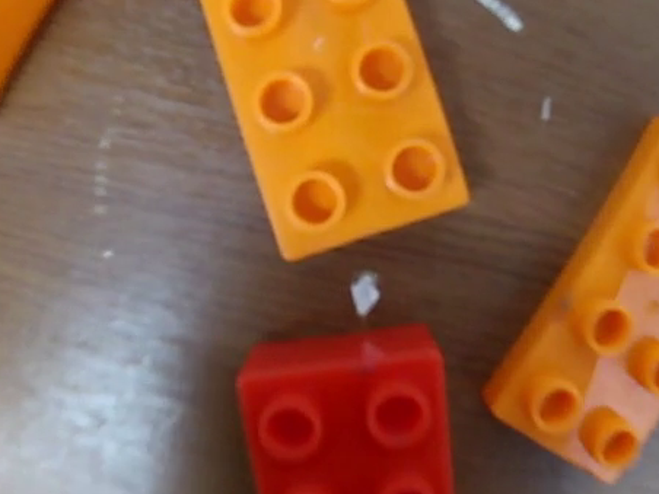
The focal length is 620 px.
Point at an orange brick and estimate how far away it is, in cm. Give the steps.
Location: (331, 91)
Opposite edges: (229, 87), (413, 28)
Size in pixels = √((413 - 229)² + (87 - 28)²) = 193 px
Actual size ≈ 3.0 cm
Depth = focal length · actual size / size in pixels = 620 · 3.0 / 193 = 9.6 cm
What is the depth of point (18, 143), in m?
0.101
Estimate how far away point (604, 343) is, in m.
0.096
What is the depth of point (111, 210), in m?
0.103
